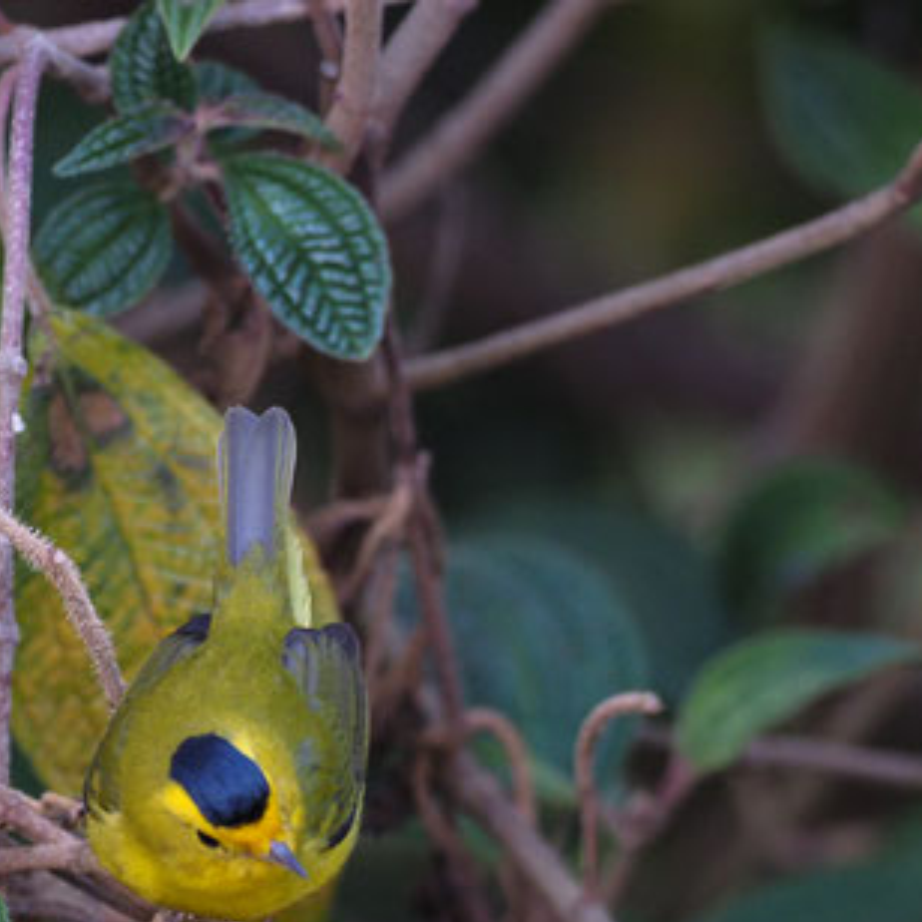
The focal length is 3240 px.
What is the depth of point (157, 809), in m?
0.56
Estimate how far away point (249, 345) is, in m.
0.61
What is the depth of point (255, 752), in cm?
59.3
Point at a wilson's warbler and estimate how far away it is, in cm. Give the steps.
Pixel: (240, 719)
Edges: (211, 917), (282, 414)
Apparent span = sqrt((282 - 211)**2 + (917 - 414)**2) = 508 px
Physical span ~ 9.1 cm
Depth = focal length * physical span / apparent span = 3240 * 9.1 / 508 = 58.0 cm
